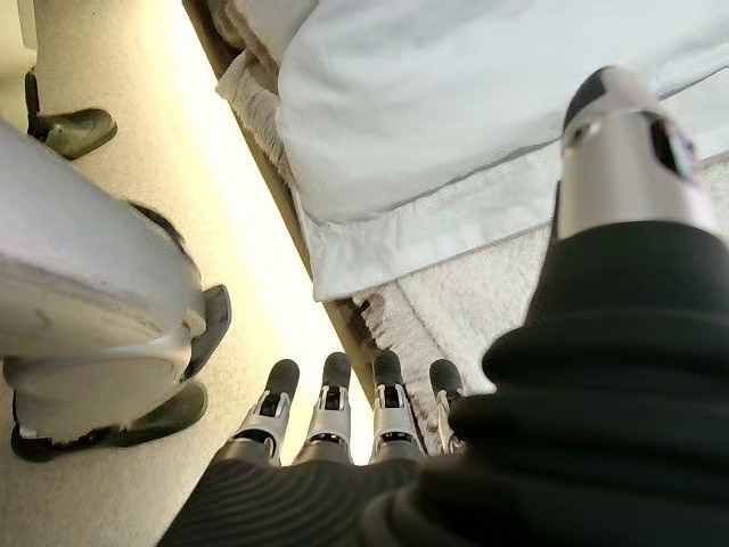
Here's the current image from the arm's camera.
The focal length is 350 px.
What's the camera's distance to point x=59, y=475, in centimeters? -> 32 cm
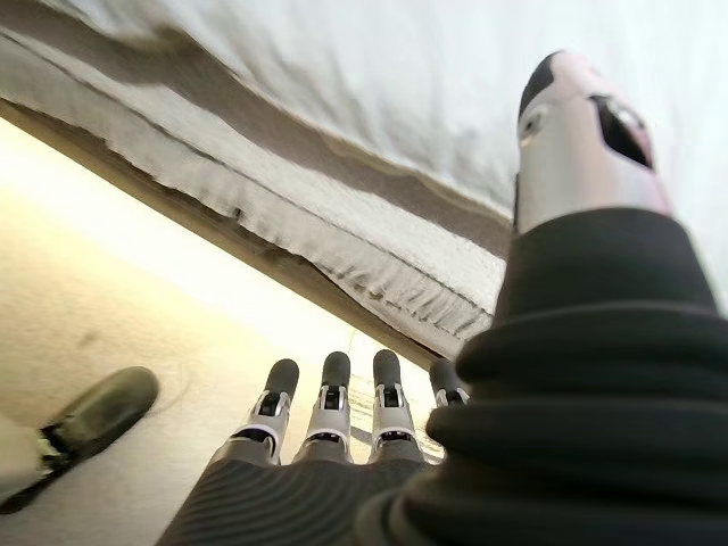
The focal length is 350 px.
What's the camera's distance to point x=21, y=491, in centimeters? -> 30 cm
